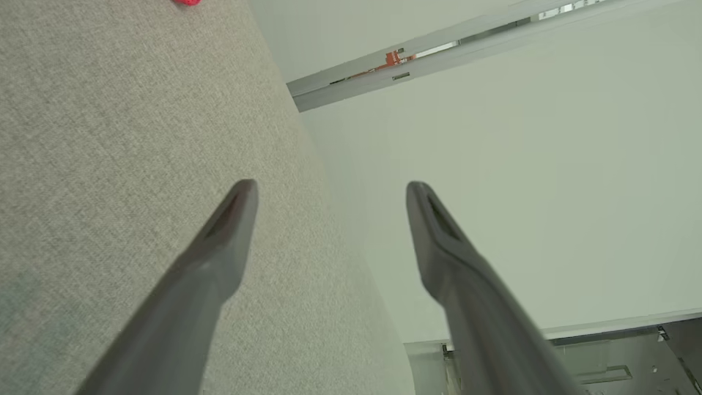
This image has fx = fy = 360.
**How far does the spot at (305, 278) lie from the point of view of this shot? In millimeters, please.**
About 334 millimeters.

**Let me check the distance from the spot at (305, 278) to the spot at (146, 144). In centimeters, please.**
Best guess: 19.5 centimeters.

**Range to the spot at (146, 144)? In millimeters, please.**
About 185 millimeters from the camera.

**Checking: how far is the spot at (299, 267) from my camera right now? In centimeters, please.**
About 32.4 centimeters from the camera.

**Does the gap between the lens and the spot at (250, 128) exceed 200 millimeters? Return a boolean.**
True

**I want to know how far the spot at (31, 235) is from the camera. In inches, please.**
Depth: 5.0 inches.

